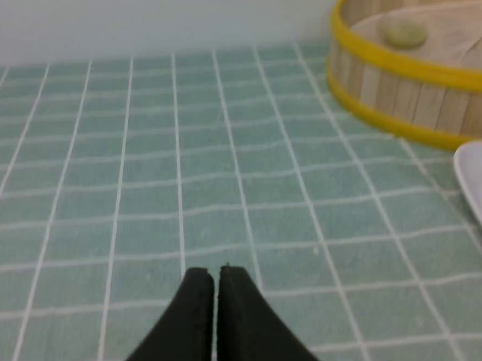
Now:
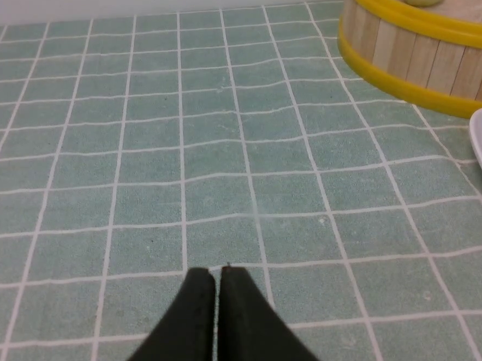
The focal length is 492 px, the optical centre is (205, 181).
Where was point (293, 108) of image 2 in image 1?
[285, 143]
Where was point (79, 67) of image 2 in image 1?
[79, 107]
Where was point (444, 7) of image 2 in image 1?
[426, 48]
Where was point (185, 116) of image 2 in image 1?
[182, 152]
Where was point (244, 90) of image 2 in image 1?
[238, 127]
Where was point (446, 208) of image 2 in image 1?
[434, 237]
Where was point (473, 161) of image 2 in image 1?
[459, 192]
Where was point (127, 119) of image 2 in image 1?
[126, 156]
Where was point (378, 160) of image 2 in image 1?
[368, 192]
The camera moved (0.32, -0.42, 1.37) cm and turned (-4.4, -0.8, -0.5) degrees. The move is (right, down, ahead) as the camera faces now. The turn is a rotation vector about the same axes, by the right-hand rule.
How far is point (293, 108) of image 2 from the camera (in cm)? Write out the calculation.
In image 1: (285, 143)
Lens distortion: small
Corrected for the turn = (285, 143) rotated by (4.4, 0.8, 0.5) degrees = (293, 105)
Disparity in y = 105 − 108 = -3 px, too small to triangulate
Estimated depth ≈ 40.4 cm
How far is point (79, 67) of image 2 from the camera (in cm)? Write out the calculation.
In image 1: (79, 107)
Lens distortion: small
Corrected for the turn = (79, 107) rotated by (4.4, 0.8, 0.5) degrees = (85, 67)
Disparity in x = 85 − 79 = 6 px, too small to triangulate
Estimated depth ≈ 47.3 cm
